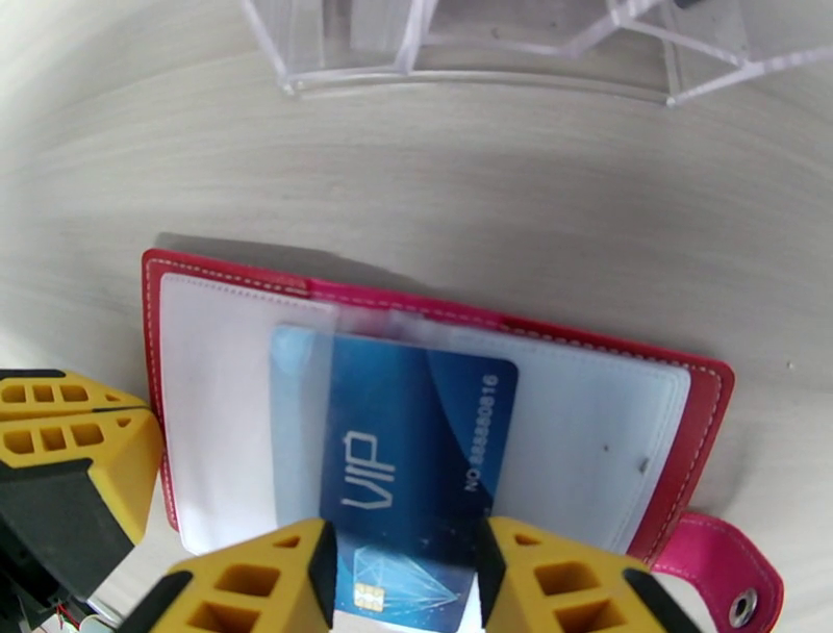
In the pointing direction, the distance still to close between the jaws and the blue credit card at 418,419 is 0.015m.
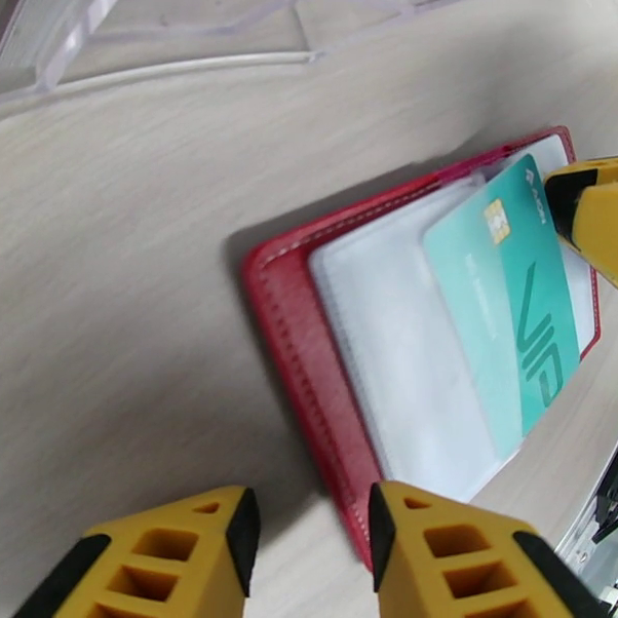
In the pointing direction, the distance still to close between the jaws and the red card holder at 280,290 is 0.021m.
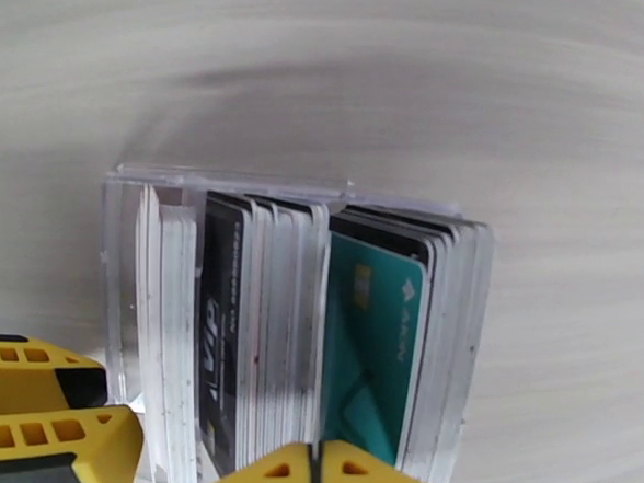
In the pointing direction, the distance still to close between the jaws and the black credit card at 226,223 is 0.038m.
